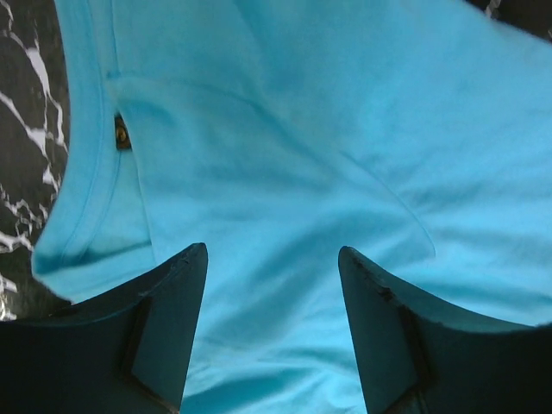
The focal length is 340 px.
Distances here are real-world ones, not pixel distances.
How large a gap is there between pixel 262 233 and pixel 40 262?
11.9cm

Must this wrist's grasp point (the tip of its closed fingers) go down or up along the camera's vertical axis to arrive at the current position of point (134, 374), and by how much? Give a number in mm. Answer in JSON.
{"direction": "down", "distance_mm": 18}

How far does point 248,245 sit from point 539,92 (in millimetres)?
173

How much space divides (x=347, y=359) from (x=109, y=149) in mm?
222

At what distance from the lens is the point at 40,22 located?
5.16 inches

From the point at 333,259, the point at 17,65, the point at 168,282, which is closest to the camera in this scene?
the point at 168,282

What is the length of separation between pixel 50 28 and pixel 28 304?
0.16 m

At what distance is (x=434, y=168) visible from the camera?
0.611 ft

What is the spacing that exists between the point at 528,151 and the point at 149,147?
0.20 meters

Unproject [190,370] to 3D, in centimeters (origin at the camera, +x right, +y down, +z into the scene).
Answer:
(-6.2, 11.5, 23.9)

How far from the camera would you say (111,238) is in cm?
18.2

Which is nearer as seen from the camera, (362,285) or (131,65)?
(362,285)

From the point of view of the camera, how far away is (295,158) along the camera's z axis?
173 mm

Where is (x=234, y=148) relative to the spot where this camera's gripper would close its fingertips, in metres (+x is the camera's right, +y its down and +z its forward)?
(-0.019, -0.050, 0.017)

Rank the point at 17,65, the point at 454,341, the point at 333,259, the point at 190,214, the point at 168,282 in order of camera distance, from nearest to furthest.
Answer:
the point at 454,341 → the point at 168,282 → the point at 17,65 → the point at 190,214 → the point at 333,259

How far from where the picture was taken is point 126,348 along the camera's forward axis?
0.07m

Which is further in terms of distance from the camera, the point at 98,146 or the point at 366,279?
the point at 98,146

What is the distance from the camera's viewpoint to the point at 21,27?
0.430 feet

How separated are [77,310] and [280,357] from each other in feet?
0.67

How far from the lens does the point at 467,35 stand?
15.2 centimetres

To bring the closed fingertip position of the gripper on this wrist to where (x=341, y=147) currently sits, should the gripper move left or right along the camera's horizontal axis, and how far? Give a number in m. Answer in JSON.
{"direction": "right", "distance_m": 0.035}

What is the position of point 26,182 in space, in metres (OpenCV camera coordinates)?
(-0.123, -0.014, 0.163)

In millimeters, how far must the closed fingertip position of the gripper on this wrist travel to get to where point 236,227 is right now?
45

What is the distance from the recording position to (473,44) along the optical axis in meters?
0.15

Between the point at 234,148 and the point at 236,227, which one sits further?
the point at 236,227

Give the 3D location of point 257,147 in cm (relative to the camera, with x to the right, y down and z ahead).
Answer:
(-1.0, -3.1, 16.8)

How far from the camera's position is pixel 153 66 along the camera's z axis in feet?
0.47
